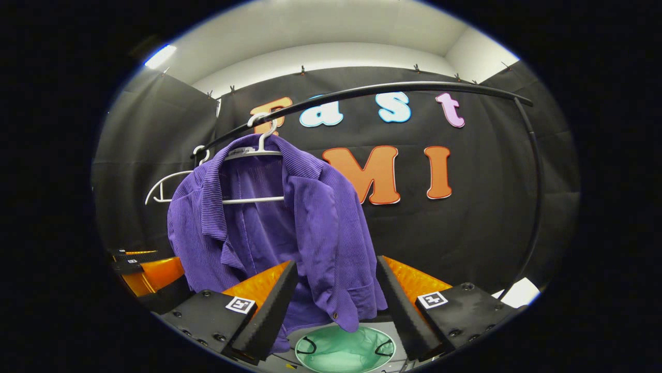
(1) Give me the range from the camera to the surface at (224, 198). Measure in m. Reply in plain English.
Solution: The surface at (224, 198) has a depth from the camera of 0.28 m.
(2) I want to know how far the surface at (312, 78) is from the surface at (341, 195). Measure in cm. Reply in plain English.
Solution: A straight line from the surface at (312, 78) to the surface at (341, 195) would be 100 cm long.
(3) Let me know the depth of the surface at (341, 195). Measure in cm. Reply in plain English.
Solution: The range from the camera to the surface at (341, 195) is 37 cm.
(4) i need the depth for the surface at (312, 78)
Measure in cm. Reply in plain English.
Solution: Relative to the camera, the surface at (312, 78) sits at a depth of 86 cm.
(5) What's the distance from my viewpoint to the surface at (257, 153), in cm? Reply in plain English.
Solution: From the lens, the surface at (257, 153) is about 30 cm away.
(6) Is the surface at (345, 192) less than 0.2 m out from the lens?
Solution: no
